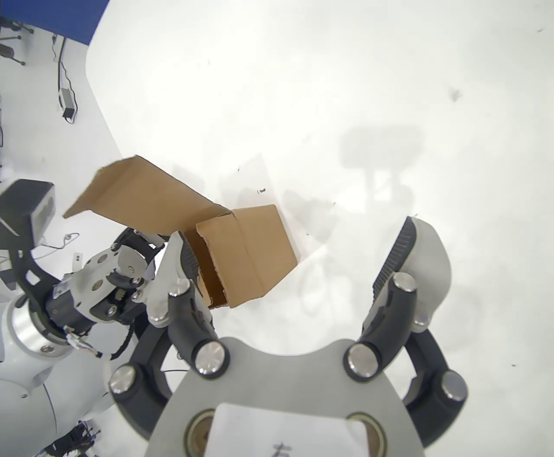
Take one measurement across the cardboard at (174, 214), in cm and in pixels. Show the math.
True span ≈ 16.1 cm
Edges: (100, 169), (280, 279)
Apparent span = √((280 − 100)² + (279 − 169)²) = 211 px
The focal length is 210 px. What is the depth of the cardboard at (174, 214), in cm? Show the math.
Depth = focal length × true span ÷ apparent span = 210 × 16.1 ÷ 211 = 16.0 cm
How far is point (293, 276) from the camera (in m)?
0.248
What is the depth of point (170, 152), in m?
0.301
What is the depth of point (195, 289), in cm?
8.2
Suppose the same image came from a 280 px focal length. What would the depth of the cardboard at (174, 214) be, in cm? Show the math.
Depth = focal length × true span ÷ apparent span = 280 × 16.1 ÷ 211 = 21.4 cm
